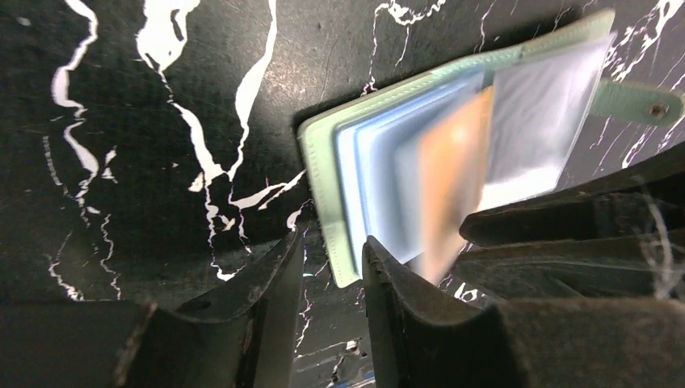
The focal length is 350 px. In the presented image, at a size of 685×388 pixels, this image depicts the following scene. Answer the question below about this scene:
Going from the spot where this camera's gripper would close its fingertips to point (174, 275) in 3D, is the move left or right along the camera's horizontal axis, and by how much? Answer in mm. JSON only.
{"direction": "left", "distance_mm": 62}

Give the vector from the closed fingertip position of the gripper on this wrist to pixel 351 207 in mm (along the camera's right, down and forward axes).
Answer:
(9, -13, 2)

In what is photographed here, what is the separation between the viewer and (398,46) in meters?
0.126

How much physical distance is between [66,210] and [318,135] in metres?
0.083

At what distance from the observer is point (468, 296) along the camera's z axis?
0.299m

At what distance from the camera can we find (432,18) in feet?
0.412

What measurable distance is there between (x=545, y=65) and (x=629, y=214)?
2.93 inches

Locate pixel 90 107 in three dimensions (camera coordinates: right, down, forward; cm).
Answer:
(-6.6, -2.4, 9.2)

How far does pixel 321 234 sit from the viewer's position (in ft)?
0.535

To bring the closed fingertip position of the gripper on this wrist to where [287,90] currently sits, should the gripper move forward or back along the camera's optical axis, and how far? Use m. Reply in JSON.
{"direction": "back", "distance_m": 0.033}

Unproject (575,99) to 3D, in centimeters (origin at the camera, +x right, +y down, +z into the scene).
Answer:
(12.6, -5.2, 18.2)

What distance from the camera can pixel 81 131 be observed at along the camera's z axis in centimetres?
9.5

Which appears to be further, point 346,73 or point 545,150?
point 545,150

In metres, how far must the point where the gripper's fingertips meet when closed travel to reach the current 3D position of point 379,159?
0.039

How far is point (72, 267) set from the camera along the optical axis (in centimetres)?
11.6

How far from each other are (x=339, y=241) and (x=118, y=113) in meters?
0.105

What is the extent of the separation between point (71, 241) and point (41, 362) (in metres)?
0.100

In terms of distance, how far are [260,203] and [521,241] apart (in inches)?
4.63

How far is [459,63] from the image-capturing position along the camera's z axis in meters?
0.142

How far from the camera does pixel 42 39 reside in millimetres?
80

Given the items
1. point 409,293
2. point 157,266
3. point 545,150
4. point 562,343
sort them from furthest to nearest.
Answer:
point 545,150 > point 157,266 > point 409,293 > point 562,343

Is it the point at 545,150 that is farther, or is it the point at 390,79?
the point at 545,150

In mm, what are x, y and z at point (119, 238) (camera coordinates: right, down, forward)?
(-74, 14, 118)

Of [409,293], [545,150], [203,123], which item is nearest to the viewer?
[409,293]

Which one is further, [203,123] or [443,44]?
[443,44]

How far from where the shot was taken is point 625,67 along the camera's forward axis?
207 mm

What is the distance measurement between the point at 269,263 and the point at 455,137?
10.3 centimetres
